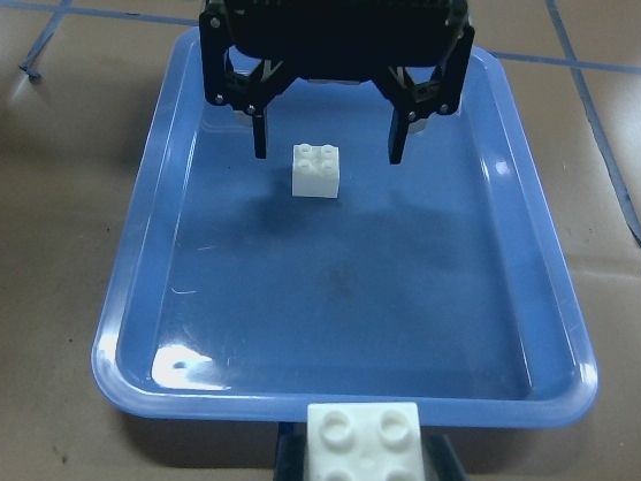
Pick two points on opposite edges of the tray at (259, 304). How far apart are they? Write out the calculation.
Physical span ≈ 25.9 cm
Edges: (127, 221), (554, 236)
Apparent span = √((554 - 127)² + (236 - 221)²) = 427 px
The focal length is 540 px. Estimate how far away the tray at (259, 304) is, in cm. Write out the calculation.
Distance from the camera = focal length × physical span / apparent span = 540 × 25.9 / 427 = 32.8 cm
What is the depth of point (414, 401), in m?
0.26
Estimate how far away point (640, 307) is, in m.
0.35
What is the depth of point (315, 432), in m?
0.15
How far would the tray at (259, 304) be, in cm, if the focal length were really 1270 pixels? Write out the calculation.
Distance from the camera = focal length × physical span / apparent span = 1270 × 25.9 / 427 = 77.0 cm
